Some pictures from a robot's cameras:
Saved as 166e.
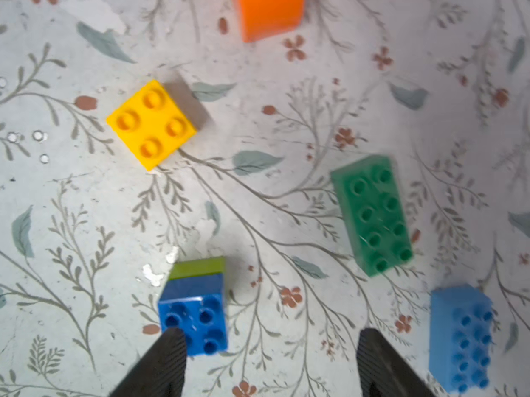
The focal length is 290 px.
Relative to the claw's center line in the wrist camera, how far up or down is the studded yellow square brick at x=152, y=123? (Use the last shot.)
Just 5 cm up.
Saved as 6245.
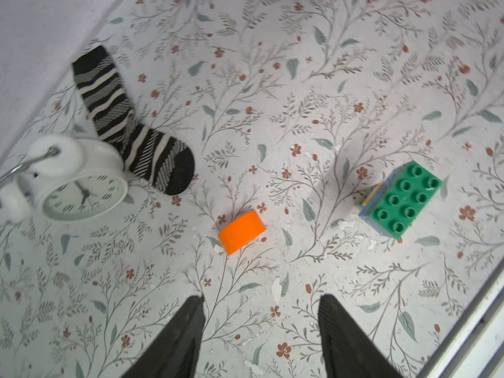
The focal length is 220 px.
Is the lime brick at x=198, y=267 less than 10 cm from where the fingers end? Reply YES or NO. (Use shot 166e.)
YES
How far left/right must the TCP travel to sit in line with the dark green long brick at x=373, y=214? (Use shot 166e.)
About 6 cm to the right.
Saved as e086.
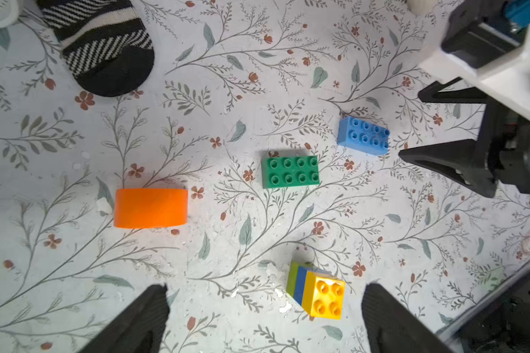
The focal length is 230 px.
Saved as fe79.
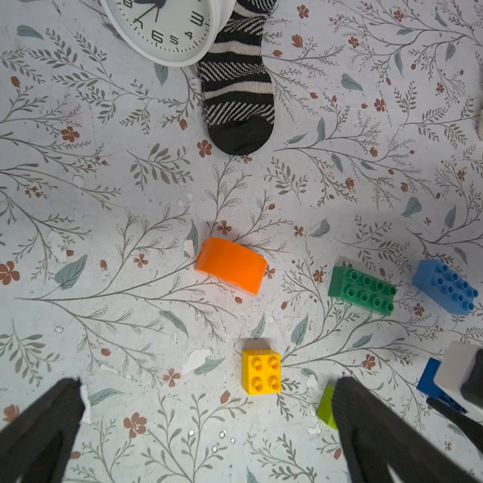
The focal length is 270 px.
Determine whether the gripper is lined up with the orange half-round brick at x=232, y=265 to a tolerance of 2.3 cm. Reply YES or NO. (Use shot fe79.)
NO
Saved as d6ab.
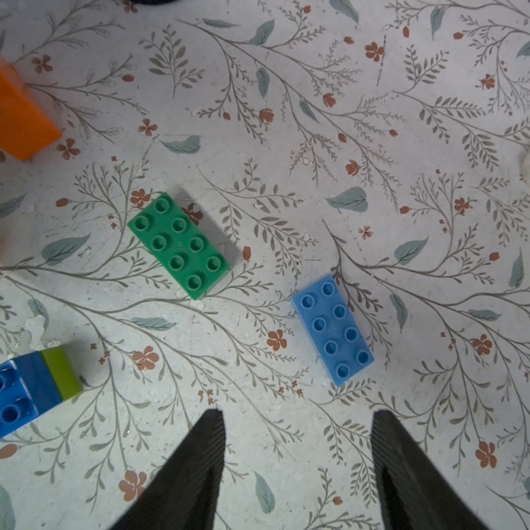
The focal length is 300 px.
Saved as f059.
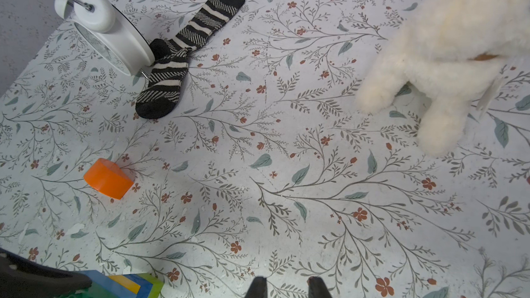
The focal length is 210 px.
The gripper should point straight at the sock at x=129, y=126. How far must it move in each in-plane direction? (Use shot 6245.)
Slide 22 cm to the left and 1 cm up.
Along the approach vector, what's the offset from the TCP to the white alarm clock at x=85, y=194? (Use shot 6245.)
About 19 cm.
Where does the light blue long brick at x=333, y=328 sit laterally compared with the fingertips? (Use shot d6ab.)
I'd say 2 cm to the right.
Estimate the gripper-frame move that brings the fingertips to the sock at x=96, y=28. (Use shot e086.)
16 cm to the left, 10 cm up and 19 cm forward to reach the sock at x=96, y=28.
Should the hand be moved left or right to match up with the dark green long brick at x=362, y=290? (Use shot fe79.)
The dark green long brick at x=362, y=290? right.
